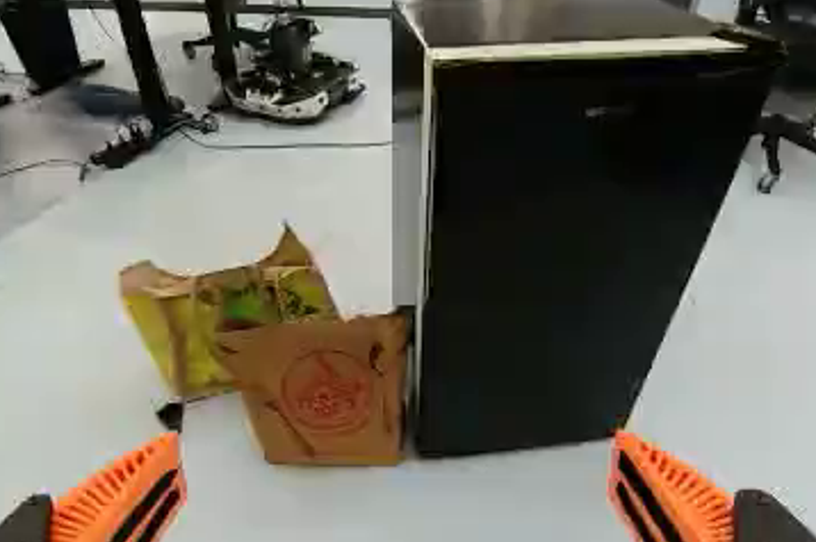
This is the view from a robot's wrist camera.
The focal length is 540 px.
> Which is closest to the camera between the black mini fridge at pixel <575, 128> and the brown paper bag at pixel <320, 383>?
(A) the black mini fridge (B) the brown paper bag
A
> Width of the brown paper bag at pixel <320, 383> please.
(A) 31.4 centimeters (B) 46.7 centimeters
A
> Measure the straight-line distance from the black mini fridge at pixel <575, 128> to the brown paper bag at pixel <320, 383>.
(A) 63.6 centimeters (B) 96.2 centimeters
A
